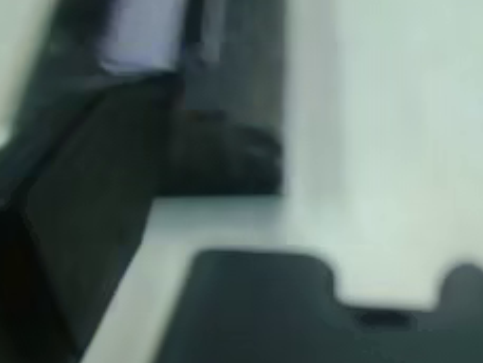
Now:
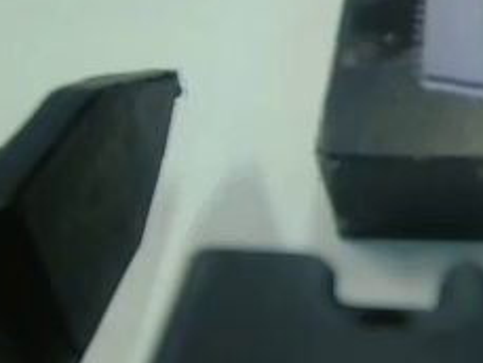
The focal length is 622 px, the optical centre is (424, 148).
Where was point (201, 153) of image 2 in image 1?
out of view
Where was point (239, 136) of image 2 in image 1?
out of view
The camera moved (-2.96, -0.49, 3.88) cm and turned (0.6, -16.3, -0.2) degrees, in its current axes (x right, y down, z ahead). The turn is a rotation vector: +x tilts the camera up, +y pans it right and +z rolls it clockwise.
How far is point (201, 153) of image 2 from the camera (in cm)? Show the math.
In image 1: out of view, so can't triangulate
Depth ≈ 14.2 cm
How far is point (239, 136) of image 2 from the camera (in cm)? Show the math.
In image 1: out of view, so can't triangulate
Depth ≈ 14.4 cm
